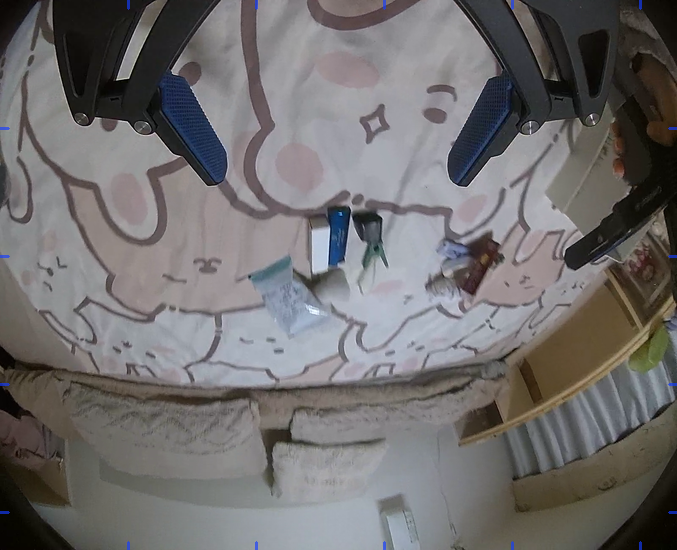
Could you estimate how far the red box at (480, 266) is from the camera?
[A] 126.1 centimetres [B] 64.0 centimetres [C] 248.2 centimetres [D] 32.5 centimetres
[D] 32.5 centimetres
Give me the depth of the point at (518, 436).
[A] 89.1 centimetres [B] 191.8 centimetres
[A] 89.1 centimetres
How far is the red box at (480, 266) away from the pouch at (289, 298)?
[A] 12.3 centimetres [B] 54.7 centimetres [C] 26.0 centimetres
[C] 26.0 centimetres
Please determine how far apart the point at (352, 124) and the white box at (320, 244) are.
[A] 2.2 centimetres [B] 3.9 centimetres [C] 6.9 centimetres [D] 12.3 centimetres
[D] 12.3 centimetres
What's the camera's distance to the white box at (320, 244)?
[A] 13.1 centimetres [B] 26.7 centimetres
[B] 26.7 centimetres
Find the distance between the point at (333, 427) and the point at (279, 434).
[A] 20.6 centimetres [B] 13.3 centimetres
[A] 20.6 centimetres
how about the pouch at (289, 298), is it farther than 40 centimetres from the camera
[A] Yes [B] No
[B] No
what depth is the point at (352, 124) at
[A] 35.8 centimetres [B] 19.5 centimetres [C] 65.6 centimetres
[B] 19.5 centimetres
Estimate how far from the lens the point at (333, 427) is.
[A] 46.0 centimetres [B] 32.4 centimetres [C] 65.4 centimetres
[C] 65.4 centimetres
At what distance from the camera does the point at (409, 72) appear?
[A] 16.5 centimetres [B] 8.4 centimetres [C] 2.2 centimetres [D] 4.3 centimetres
[A] 16.5 centimetres
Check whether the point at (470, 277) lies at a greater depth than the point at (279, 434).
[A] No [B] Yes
[A] No
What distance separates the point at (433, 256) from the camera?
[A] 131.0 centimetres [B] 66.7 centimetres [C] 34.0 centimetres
[C] 34.0 centimetres
